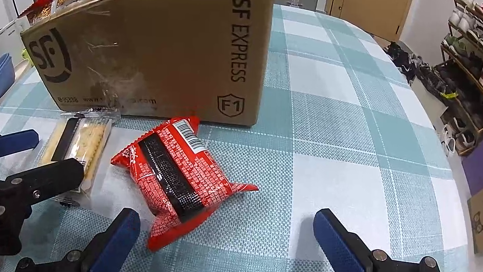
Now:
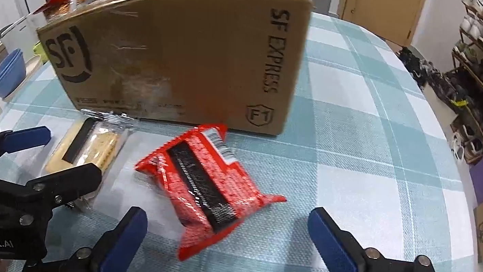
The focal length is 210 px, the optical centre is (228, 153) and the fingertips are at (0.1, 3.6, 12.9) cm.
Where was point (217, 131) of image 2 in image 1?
[187, 122]
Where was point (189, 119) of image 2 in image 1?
[163, 113]
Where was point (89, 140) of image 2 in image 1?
[74, 140]
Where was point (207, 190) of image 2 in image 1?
[175, 178]
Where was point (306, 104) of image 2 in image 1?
[283, 95]
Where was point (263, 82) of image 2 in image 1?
[230, 71]
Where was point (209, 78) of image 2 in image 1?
[178, 70]
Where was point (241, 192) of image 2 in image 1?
[208, 181]
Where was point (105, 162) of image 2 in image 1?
[92, 162]
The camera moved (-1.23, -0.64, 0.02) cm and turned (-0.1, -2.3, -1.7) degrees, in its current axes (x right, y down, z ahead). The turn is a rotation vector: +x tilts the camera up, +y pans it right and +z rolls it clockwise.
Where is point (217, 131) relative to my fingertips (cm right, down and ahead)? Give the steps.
Same point in image 1: (187, 122)
Lens distortion: small
Without the rotation = (187, 122) rotated by (0.1, 2.3, 1.7) degrees = (197, 121)
Disparity in x = 197 - 217 = -20 px
Pixels from centre = 197 - 228 = -31 px
Depth = (focal length × move right - pixels from centre × move ahead) / disparity = (210 × (-1.23) - (-31) × 0.02) / (-20) = (-258.3 - (-0.62)) / (-20) = -257.68 / (-20) = 12.9 cm
Right of the camera = (x - centre x) × depth / focal length = (217 - 228) × 12.9 / 210 = -0.7 cm
Down from the camera = (y - centre y) × depth / focal length = (131 - 153) × 12.9 / 210 = -1.4 cm
Offset = (right, down, depth) - fingertips = (-0.7, -1.4, 12.9) - (0.1, 3.6, 12.9) = (-0.8, -5.0, 0.0) cm
Would the fingertips close on that exact spot? no
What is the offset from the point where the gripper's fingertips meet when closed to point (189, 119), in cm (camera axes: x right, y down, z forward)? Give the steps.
Same point in image 1: (163, 113)
Lens distortion: too large to triangulate
Estimated depth ≈ 15.4 cm
Right of the camera = (x - centre x) × depth / focal length = (189 - 228) × 15.4 / 210 = -2.9 cm
Down from the camera = (y - centre y) × depth / focal length = (119 - 153) × 15.4 / 210 = -2.5 cm
Offset = (right, down, depth) - fingertips = (-2.9, -2.5, 15.4) - (0.1, 3.6, 12.9) = (-3.0, -6.1, 2.5) cm
Would the fingertips close on that exact spot? no
